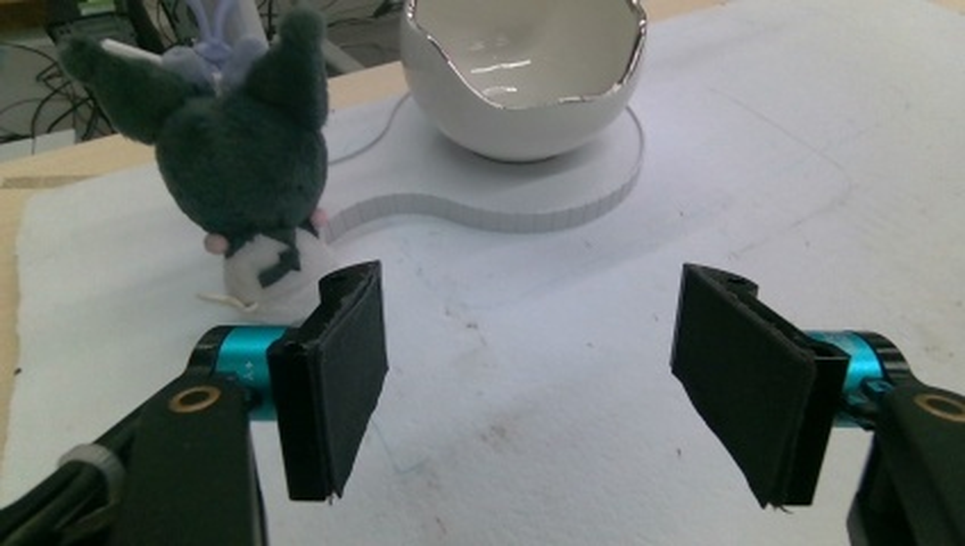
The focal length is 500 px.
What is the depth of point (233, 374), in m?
0.076
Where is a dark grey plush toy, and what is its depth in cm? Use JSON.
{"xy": [235, 139], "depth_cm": 18.0}
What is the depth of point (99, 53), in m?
0.177
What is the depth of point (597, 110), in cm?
25.1
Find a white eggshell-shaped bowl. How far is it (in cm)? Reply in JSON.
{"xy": [520, 67], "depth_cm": 31.7}
